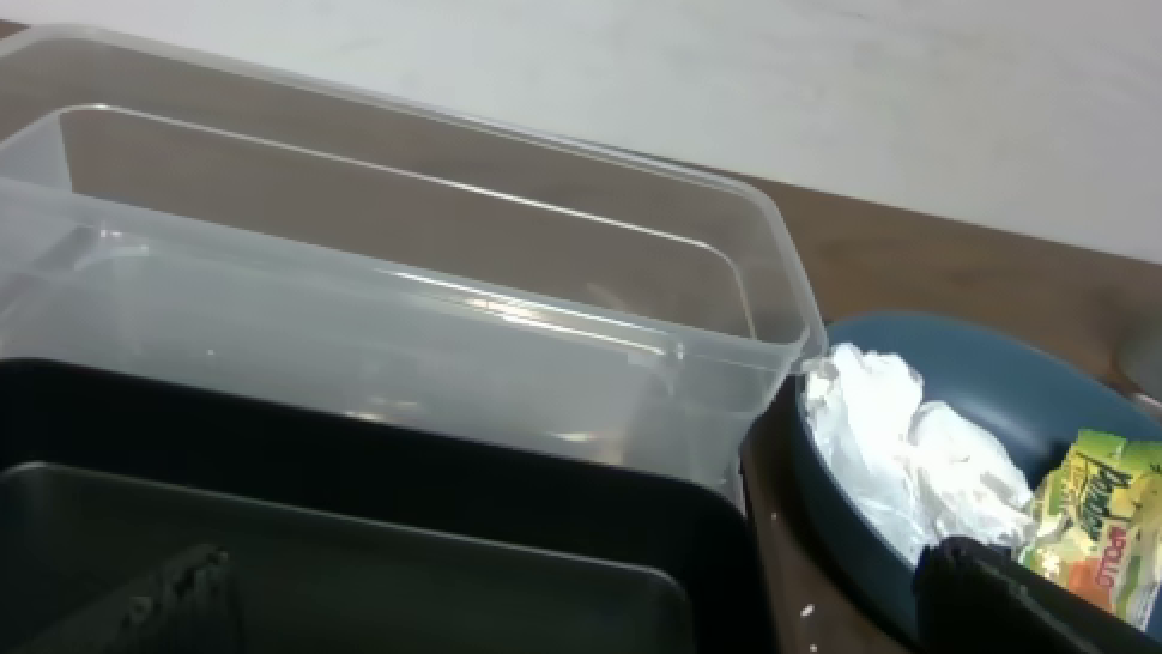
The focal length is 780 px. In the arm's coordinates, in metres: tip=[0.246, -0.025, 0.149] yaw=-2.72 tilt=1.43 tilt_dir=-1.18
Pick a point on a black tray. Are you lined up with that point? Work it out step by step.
Black tray: at (499, 592)
Where the gripper would land if lowered vertically: below the picture
Offset right in the picture ≈ 0.013 m
Offset up in the picture ≈ 0.106 m
Picture right, in the arm's axes = (cos(yaw), sin(yaw)) = (cos(-2.72), sin(-2.72)) = (-0.912, -0.409)
Picture up, in the arm's axes = (-sin(yaw), cos(yaw)) = (0.409, -0.912)
Move = offset right * picture right + offset up * picture up = 0.013 * (-0.912, -0.409) + 0.106 * (0.409, -0.912) = (0.031, -0.102) m
Target = tip + move = (0.246, -0.025) + (0.031, -0.102) = (0.277, -0.127) m
Length of the move = sqrt(0.031^2 + (-0.102)^2) = 0.107 m
Lined up (within 0.02 m)? 0.107 >= 0.02, so no
